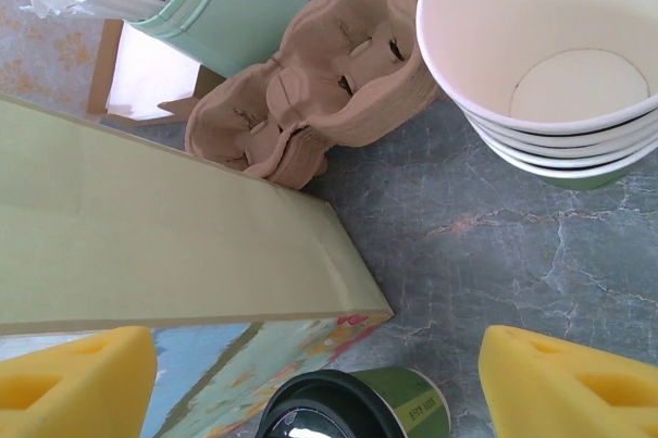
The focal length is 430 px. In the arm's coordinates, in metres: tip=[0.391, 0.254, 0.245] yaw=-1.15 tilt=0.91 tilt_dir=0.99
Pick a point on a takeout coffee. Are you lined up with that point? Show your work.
Takeout coffee: at (360, 421)
Where the gripper would land if it went straight down: (515, 317)
Gap right in the image ≈ -0.050 m
Gap up in the image ≈ -0.043 m
Image right, in the arm's axes = (cos(yaw), sin(yaw)) = (cos(-1.15), sin(-1.15)) = (0.408, -0.913)
Image up, in the arm's axes = (-sin(yaw), cos(yaw)) = (0.913, 0.408)
Move = gap right × image right + gap up × image up = -0.050 × (0.408, -0.913) + (-0.043) × (0.913, 0.408) = (-0.060, 0.028) m
Target = tip + move = (0.391, 0.254) + (-0.060, 0.028) = (0.331, 0.282) m
Distance to move = √((-0.060)² + 0.028²) = 0.066 m
Lined up (within 0.02 m)? 0.066 ≥ 0.02, so no
